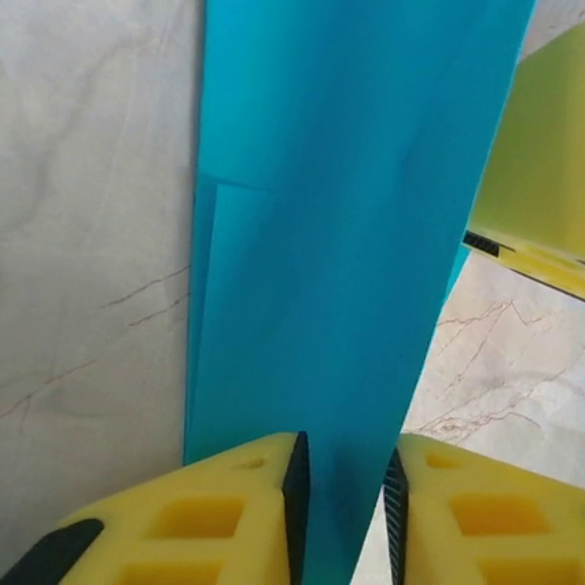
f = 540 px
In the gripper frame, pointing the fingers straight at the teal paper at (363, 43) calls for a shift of 0.3 cm to the right and 6.5 cm up.
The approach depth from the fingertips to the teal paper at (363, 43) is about 2.5 cm.
